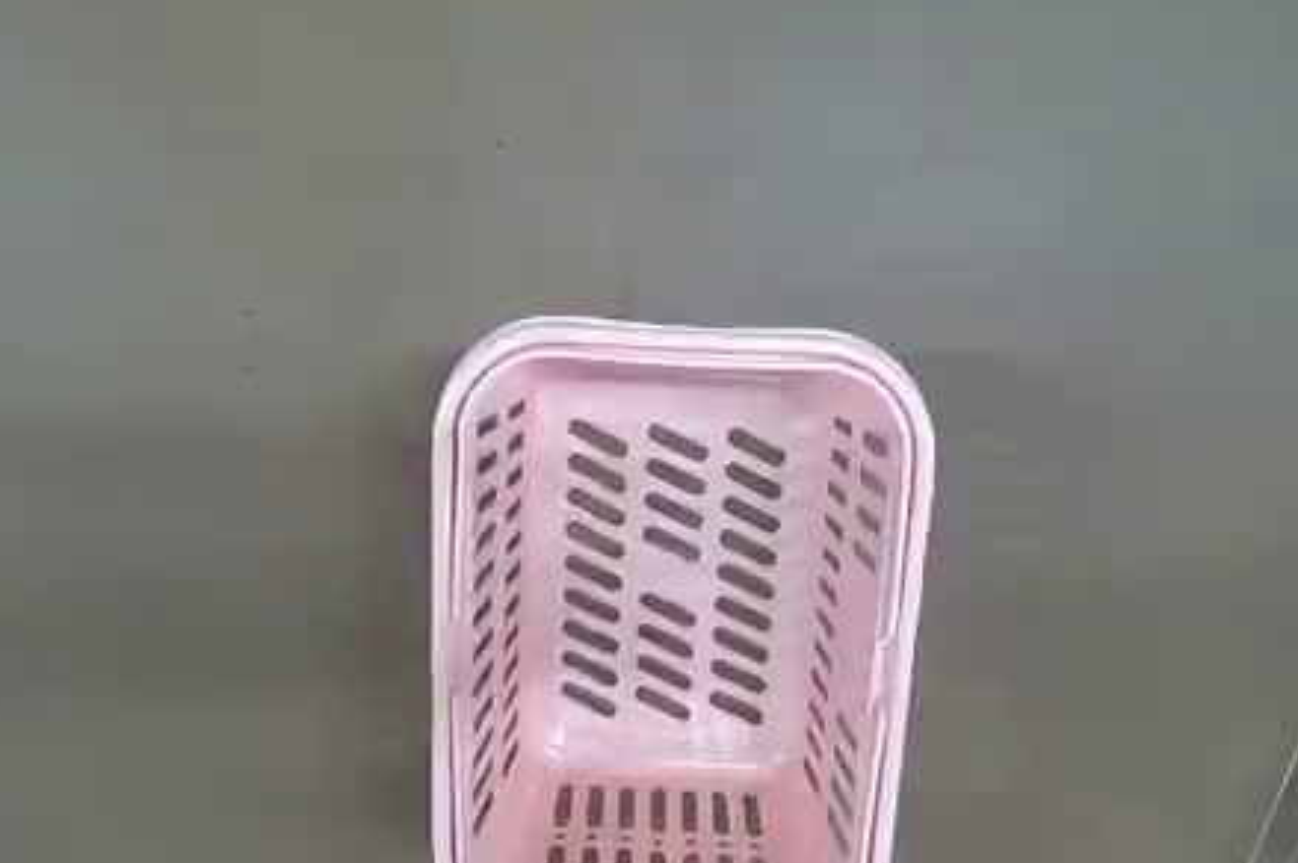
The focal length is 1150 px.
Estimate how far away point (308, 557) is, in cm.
62.4
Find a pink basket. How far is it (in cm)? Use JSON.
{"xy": [681, 512], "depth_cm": 61.4}
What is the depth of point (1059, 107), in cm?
55.9
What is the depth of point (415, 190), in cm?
57.5
